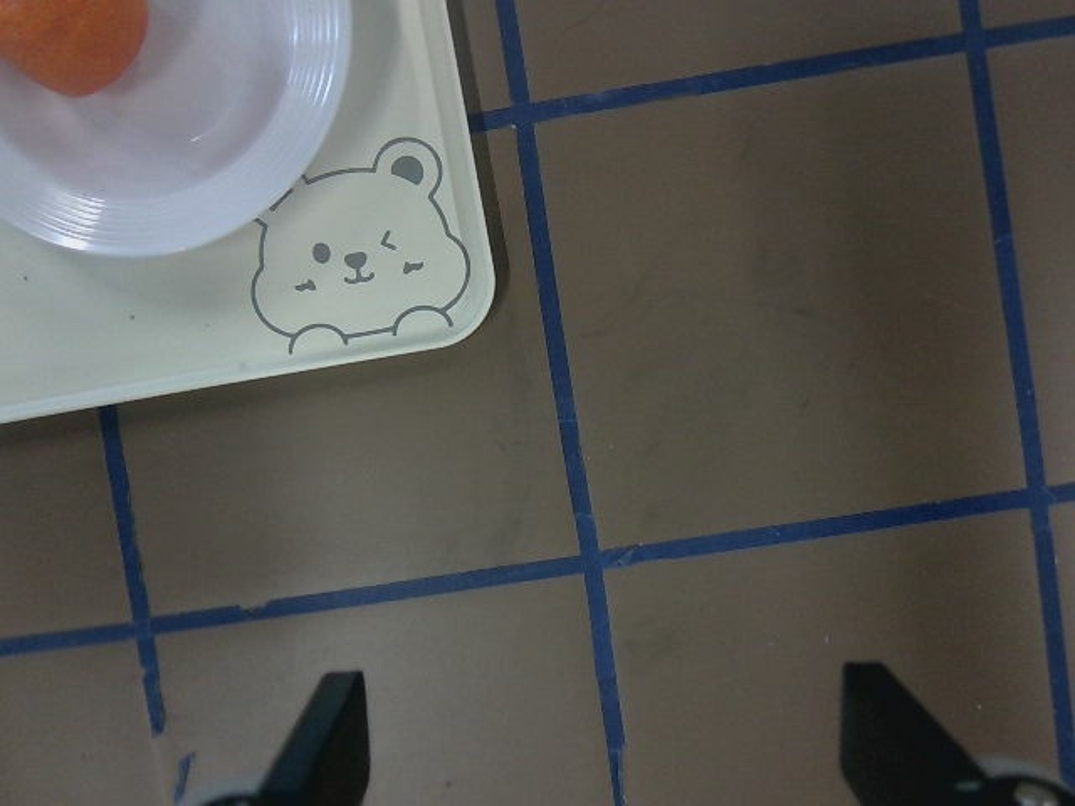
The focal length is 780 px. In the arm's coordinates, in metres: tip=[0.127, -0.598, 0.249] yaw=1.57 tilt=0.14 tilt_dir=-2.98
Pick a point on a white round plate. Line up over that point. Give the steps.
White round plate: pixel (158, 163)
Where the gripper would land: (577, 522)
Offset right in the image ≈ -0.217 m
Offset up in the image ≈ 0.196 m
Image right, in the arm's axes = (cos(yaw), sin(yaw)) = (cos(1.57), sin(1.57)) = (0.001, 1.000)
Image up, in the arm's axes = (-sin(yaw), cos(yaw)) = (-1.000, 0.001)
Move = offset right * image right + offset up * image up = -0.217 * (0.001, 1.000) + 0.196 * (-1.000, 0.001) = (-0.196, -0.217) m
New position = tip + move = (0.127, -0.598) + (-0.196, -0.217) = (-0.069, -0.815) m
Distance to move = sqrt((-0.196)^2 + (-0.217)^2) = 0.292 m
Lined up before moving (within 0.02 m)? 0.292 >= 0.02, so no
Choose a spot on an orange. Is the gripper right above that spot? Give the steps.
Orange: pixel (73, 46)
Where the gripper would land: (577, 522)
Offset right in the image ≈ -0.239 m
Offset up in the image ≈ 0.241 m
Image right, in the arm's axes = (cos(yaw), sin(yaw)) = (cos(1.57), sin(1.57)) = (0.001, 1.000)
Image up, in the arm's axes = (-sin(yaw), cos(yaw)) = (-1.000, 0.001)
Move = offset right * image right + offset up * image up = -0.239 * (0.001, 1.000) + 0.241 * (-1.000, 0.001) = (-0.241, -0.239) m
New position = tip + move = (0.127, -0.598) + (-0.241, -0.239) = (-0.114, -0.837) m
Distance to move = sqrt((-0.241)^2 + (-0.239)^2) = 0.339 m
Lined up (within 0.02 m)? 0.339 >= 0.02, so no
